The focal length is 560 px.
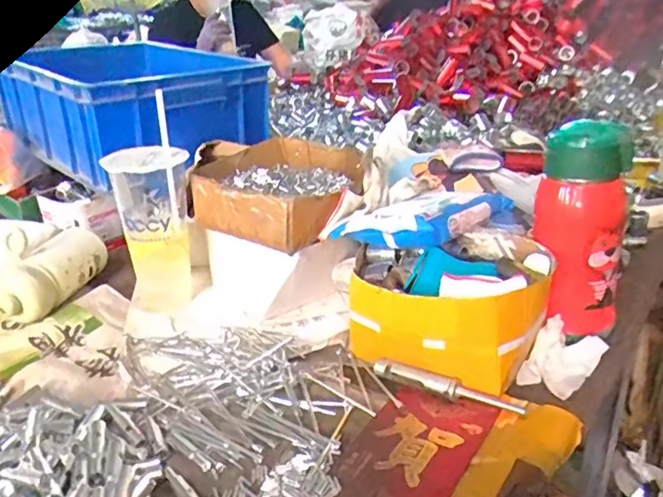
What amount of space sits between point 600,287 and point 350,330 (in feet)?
0.775

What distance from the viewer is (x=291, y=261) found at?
615mm

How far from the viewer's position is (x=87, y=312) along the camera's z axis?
646 mm

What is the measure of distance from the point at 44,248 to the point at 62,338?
0.117 meters

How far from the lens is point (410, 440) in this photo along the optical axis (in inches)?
17.32

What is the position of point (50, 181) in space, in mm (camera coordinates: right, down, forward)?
(-461, -110, 922)

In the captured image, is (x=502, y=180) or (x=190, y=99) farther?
(x=190, y=99)

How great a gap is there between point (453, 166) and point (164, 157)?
1.176 feet

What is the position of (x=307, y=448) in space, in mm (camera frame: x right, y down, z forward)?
(-19, 158, 443)

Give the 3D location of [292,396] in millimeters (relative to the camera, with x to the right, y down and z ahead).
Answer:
(-34, 131, 494)

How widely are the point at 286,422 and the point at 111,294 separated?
0.325m

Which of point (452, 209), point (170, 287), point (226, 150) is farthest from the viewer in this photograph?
point (226, 150)

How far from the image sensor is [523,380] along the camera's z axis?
49.9cm

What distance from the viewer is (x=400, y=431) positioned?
451 mm

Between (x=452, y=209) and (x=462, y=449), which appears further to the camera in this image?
(x=452, y=209)

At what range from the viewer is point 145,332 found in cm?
61.2

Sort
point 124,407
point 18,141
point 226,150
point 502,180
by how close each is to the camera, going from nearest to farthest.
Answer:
point 124,407, point 502,180, point 226,150, point 18,141

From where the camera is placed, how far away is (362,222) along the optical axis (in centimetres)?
54.9

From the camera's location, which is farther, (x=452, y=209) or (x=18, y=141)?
(x=18, y=141)

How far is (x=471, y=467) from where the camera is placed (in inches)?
16.25

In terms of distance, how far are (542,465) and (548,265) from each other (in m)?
0.173

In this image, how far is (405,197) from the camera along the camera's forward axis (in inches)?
24.53

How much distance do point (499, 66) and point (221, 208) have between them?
101.5 cm
